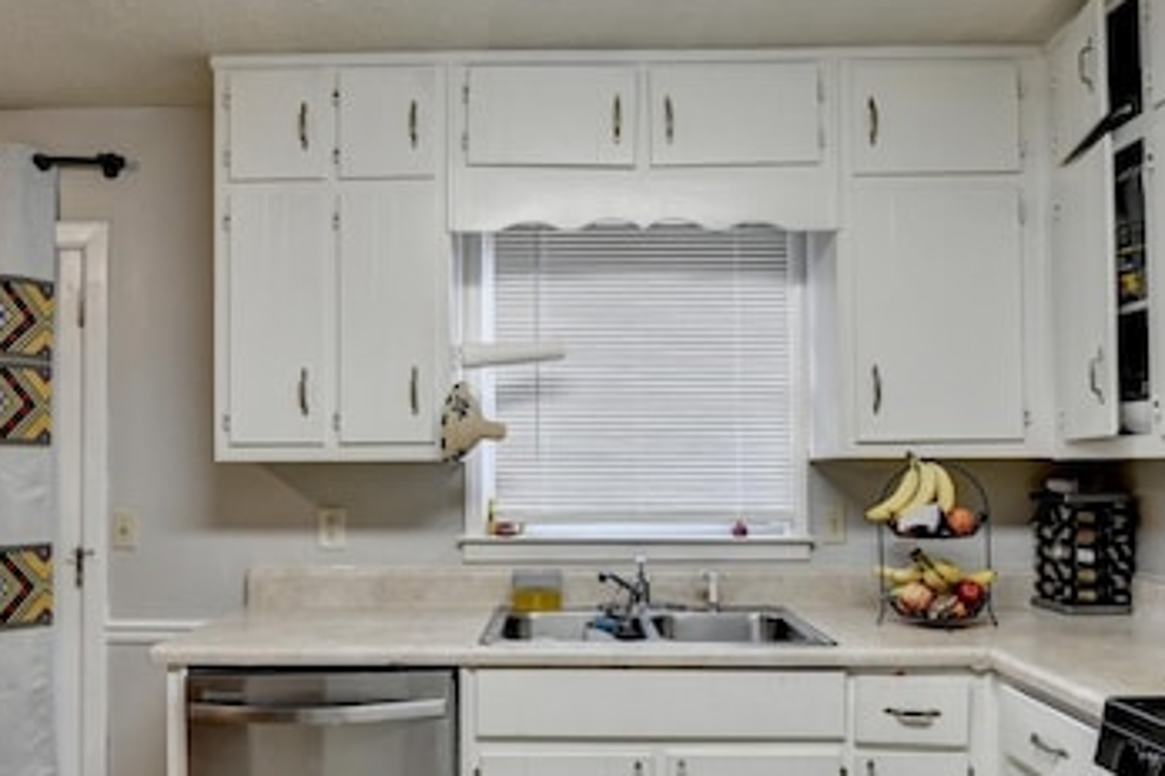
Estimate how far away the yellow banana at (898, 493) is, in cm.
260.4
